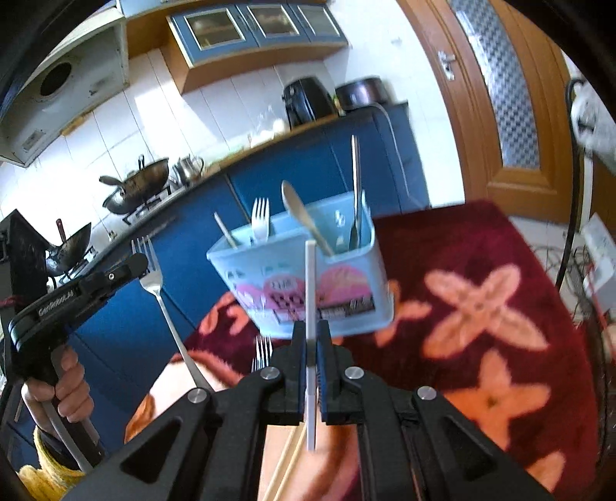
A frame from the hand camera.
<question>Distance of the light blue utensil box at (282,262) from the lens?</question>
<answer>Seen from the camera, the light blue utensil box at (282,262) lies at a depth of 23.1 centimetres.</answer>
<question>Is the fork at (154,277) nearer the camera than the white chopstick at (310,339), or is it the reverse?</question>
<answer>Looking at the fork at (154,277) and the white chopstick at (310,339), the camera sits closer to the white chopstick.</answer>
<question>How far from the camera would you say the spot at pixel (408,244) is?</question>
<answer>The range from the camera to the spot at pixel (408,244) is 36.6 centimetres.</answer>
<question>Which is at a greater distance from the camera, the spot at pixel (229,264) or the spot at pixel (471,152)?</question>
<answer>Looking at the spot at pixel (229,264) and the spot at pixel (471,152), the one further back is the spot at pixel (471,152).</answer>
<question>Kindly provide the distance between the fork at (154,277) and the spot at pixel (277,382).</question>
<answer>Straight-line distance, the fork at (154,277) to the spot at pixel (277,382): 16.7 centimetres.</answer>
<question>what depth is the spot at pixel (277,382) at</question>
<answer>From the viewpoint of this photo, the spot at pixel (277,382) is 7.6 centimetres away.</answer>
